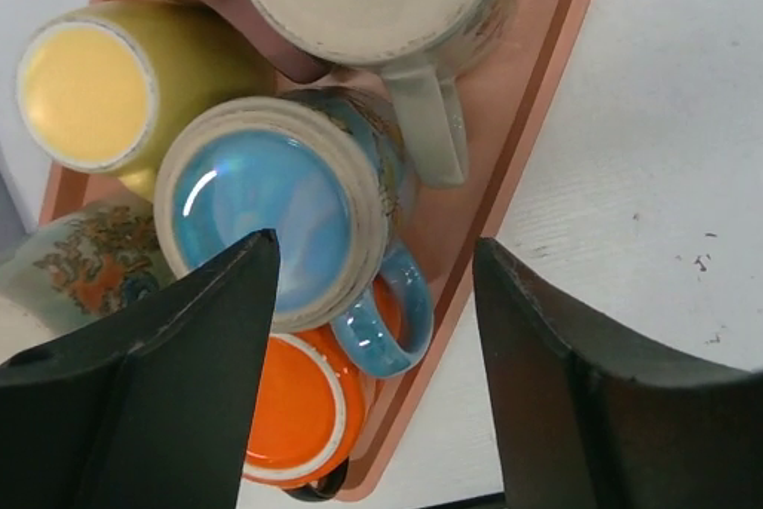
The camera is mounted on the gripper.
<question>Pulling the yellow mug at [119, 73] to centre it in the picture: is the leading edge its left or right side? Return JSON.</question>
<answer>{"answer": "right"}</answer>
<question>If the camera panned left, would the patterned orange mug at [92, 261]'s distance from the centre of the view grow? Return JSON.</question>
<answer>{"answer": "no"}</answer>
